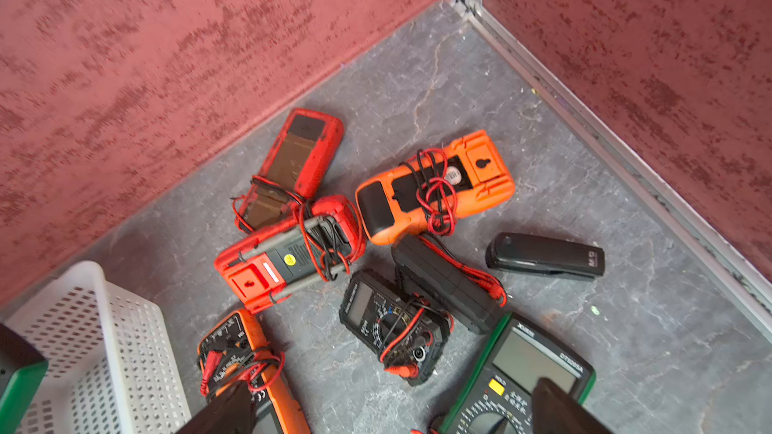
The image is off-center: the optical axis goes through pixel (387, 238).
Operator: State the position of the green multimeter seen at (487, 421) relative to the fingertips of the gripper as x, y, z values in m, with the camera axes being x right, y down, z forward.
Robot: 0.089, 0.107, 0.163
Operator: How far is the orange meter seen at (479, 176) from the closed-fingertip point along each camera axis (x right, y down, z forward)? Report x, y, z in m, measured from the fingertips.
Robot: 0.100, -0.108, 0.222
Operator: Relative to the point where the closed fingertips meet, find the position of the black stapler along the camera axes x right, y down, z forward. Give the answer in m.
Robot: 0.141, -0.031, 0.180
